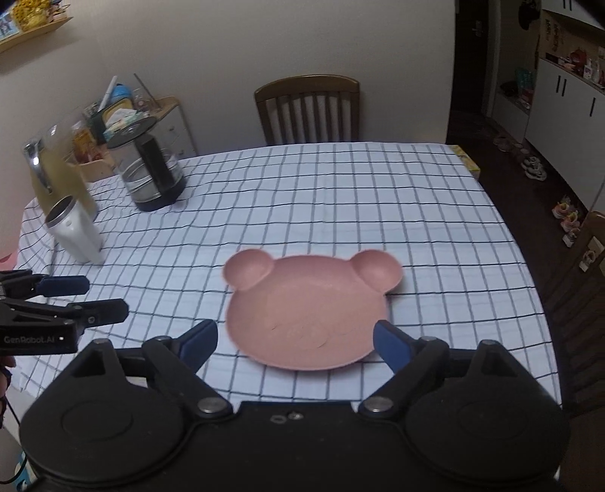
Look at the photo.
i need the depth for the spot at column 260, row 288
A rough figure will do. 0.37 meters
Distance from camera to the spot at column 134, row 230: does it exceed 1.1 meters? no
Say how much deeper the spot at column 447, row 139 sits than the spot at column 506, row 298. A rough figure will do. 1.69 meters
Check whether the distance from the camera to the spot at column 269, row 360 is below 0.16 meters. no
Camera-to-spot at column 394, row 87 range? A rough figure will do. 1.01 meters
